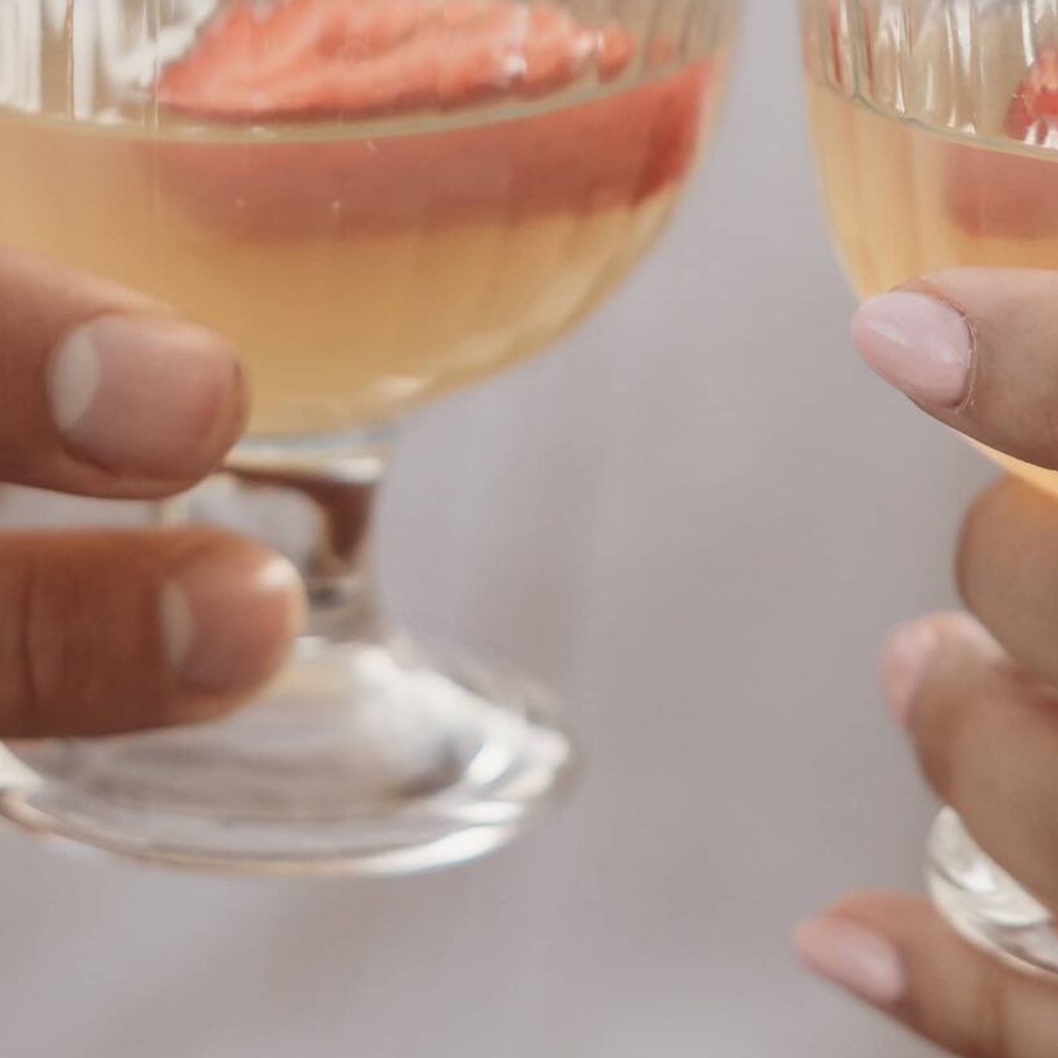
The picture puts the glass base at column 304, row 771 at a depth of 19 inches.
The picture puts the strawberry slice in drink at column 435, row 85 at a depth of 17 inches.
